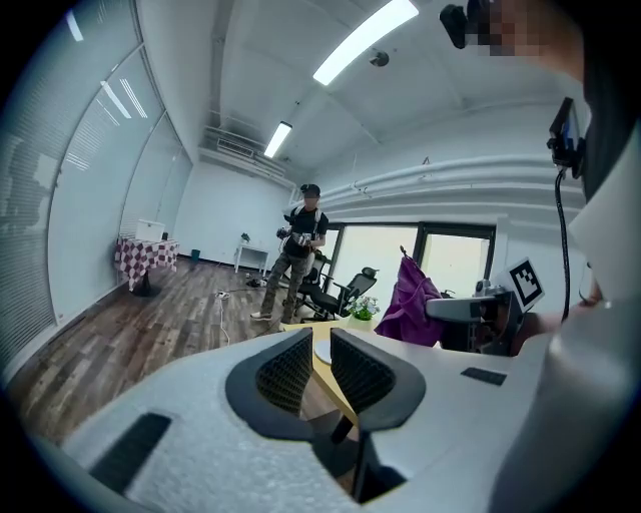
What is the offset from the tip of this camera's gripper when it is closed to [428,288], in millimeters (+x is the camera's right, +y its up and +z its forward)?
(144, 6, 77)

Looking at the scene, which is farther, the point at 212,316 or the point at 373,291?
the point at 373,291

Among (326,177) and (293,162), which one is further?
(293,162)

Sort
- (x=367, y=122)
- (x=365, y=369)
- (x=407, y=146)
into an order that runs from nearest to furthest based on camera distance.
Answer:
(x=365, y=369) → (x=407, y=146) → (x=367, y=122)

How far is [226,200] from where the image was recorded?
142.20 inches

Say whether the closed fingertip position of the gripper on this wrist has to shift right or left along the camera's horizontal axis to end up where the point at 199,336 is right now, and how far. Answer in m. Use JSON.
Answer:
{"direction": "left", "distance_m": 1.198}

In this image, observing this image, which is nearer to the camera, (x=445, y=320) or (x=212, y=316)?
(x=445, y=320)

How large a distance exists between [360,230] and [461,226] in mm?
1726

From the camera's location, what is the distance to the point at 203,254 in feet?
11.511

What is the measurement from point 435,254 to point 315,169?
3673mm

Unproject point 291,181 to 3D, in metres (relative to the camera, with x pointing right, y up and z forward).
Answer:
(-0.863, 2.166, 4.232)

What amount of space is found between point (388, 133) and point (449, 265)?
2266 millimetres

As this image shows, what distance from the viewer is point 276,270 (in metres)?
1.825

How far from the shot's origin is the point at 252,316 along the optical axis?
5.954 feet

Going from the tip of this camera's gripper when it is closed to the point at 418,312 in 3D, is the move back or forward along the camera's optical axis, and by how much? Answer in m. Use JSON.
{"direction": "forward", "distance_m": 0.059}

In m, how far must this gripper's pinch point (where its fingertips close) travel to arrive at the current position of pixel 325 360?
0.435

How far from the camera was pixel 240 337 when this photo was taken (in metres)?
1.398

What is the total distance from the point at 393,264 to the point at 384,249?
0.953 feet

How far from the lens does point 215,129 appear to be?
2.541 metres

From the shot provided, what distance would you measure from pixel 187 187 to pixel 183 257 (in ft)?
5.933

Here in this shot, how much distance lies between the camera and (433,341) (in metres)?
0.163

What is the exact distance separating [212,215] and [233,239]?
0.865 m

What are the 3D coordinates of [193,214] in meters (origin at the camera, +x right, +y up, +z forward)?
(-3.285, 1.023, 3.189)

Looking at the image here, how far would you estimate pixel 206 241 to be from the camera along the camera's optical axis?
11.484 ft

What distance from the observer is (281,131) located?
2047 mm

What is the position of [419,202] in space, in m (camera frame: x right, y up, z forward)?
(1.215, 0.639, 1.639)

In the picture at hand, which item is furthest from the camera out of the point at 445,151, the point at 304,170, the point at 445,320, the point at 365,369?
the point at 304,170
